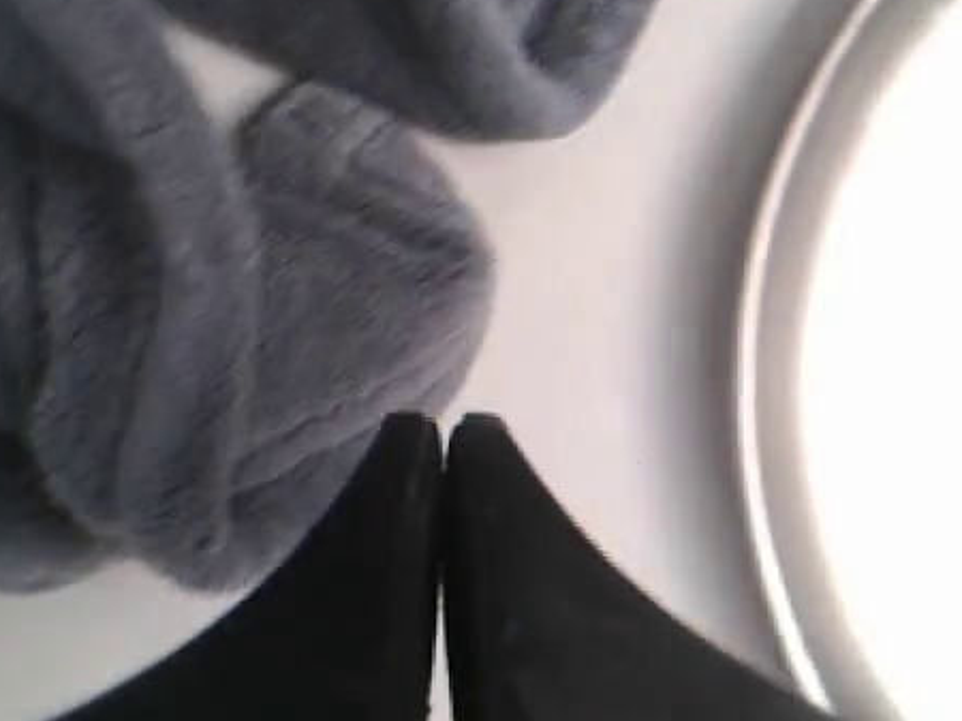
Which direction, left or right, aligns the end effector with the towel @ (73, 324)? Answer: Left, as far as I can tell.
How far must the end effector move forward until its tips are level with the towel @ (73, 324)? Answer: Around 6.8cm forward.
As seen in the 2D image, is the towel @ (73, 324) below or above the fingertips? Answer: The towel @ (73, 324) appears above the fingertips in the 2D image.
